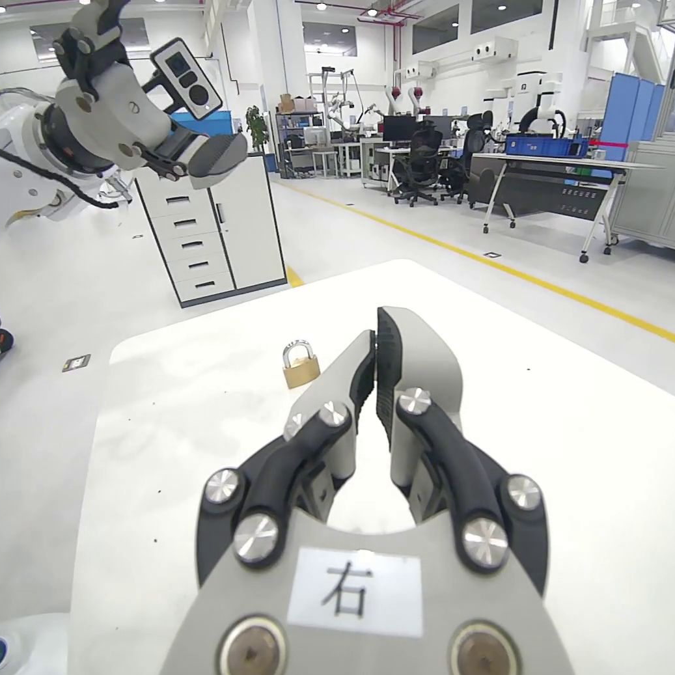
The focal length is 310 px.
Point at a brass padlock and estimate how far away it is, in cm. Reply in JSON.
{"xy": [298, 371], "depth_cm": 39.2}
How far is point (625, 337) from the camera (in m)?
1.569
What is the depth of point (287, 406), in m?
0.368
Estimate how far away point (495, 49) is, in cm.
510.4
